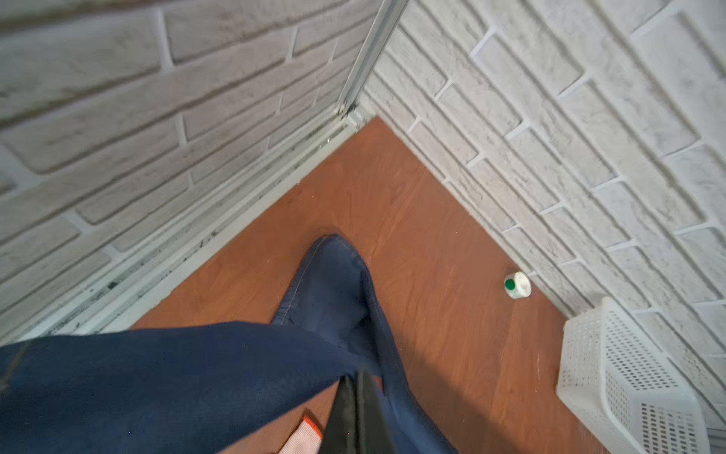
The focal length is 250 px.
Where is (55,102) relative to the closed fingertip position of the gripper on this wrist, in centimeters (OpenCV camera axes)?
(-18.4, -12.7, 6.2)

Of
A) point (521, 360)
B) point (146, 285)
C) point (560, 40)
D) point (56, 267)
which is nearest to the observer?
point (56, 267)

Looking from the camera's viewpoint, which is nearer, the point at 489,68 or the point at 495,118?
the point at 489,68

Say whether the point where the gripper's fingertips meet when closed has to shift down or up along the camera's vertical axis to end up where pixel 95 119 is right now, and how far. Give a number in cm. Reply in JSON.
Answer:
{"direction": "up", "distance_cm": 12.9}

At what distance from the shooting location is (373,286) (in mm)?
432

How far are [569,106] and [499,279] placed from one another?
349mm

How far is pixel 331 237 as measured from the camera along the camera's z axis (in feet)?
1.41

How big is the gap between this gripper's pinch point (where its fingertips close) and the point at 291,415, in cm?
29.1

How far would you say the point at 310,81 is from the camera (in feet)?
1.35

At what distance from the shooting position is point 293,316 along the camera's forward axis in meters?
0.36

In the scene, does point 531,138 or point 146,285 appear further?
point 531,138

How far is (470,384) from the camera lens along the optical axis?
1.534ft

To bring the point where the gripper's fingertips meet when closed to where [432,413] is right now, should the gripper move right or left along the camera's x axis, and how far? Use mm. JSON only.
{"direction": "right", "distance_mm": 124}

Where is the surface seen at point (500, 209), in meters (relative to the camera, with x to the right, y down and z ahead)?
(0.336, -0.057, 0.596)

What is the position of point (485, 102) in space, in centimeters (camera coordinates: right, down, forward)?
(24.6, -23.6, 48.4)

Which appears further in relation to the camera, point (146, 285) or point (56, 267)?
point (146, 285)

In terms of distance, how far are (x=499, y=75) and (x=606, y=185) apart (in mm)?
268

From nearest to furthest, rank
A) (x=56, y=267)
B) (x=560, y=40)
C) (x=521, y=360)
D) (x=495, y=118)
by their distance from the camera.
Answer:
(x=56, y=267), (x=560, y=40), (x=495, y=118), (x=521, y=360)

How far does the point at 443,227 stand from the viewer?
57.4cm

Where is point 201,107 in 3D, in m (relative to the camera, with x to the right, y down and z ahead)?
(-0.157, -0.122, 0.258)

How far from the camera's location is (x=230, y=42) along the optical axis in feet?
0.75

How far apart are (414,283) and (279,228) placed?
26.5cm

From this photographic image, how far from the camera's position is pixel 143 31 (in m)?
0.17

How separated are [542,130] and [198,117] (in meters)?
0.54

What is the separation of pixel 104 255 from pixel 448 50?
23.72 inches

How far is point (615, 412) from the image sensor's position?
623mm

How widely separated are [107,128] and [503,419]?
674 millimetres
